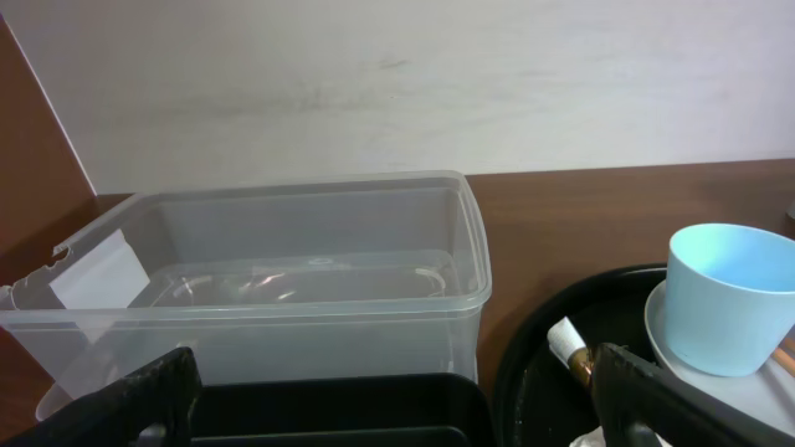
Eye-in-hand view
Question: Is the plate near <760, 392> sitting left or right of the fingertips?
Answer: For the plate near <760, 392>, it's right.

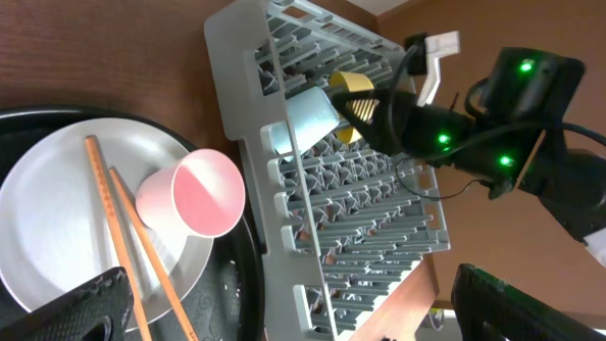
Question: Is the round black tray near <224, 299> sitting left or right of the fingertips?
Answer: For the round black tray near <224, 299>, it's left.

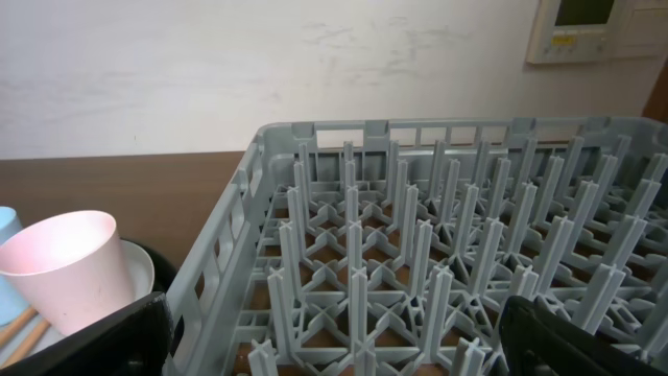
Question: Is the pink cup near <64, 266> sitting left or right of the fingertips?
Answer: For the pink cup near <64, 266>, it's left.

